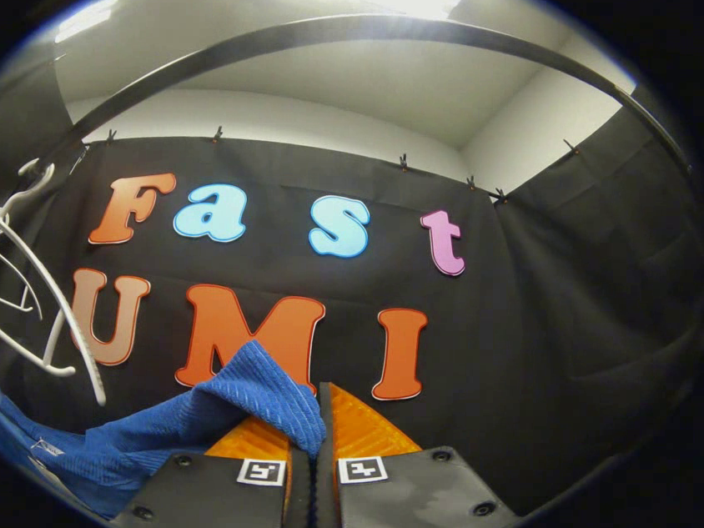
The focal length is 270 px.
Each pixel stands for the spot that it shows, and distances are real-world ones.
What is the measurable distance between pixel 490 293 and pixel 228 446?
1082 mm

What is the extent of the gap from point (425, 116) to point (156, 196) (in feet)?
7.211

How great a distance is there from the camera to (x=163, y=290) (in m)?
0.601

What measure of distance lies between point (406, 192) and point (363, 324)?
663 mm

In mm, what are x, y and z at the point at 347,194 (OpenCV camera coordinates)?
(-11, -292, 966)

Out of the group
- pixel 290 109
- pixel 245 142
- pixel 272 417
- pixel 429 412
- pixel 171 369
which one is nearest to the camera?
pixel 272 417

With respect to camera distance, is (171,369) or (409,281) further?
(409,281)

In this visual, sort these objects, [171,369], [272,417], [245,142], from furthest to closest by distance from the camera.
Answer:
[245,142]
[171,369]
[272,417]

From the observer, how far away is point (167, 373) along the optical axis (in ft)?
1.670

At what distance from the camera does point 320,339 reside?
2.284 ft

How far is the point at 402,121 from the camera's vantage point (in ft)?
6.792

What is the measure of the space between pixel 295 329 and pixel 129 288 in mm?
501

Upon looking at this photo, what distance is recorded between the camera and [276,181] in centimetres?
90.5

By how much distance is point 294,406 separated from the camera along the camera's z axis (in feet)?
0.327

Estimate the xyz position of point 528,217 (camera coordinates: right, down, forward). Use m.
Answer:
(0.882, -0.258, 1.093)

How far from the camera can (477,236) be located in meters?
1.098

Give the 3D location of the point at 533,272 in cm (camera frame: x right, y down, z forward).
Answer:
(80.5, 3.5, 97.8)

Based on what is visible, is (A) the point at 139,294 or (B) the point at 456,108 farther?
(B) the point at 456,108

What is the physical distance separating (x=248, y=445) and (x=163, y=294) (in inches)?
27.85

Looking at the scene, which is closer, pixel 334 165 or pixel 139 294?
pixel 139 294

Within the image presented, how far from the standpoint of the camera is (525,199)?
3.674 feet

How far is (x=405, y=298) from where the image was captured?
0.834 meters

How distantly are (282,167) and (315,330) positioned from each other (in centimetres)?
69.6
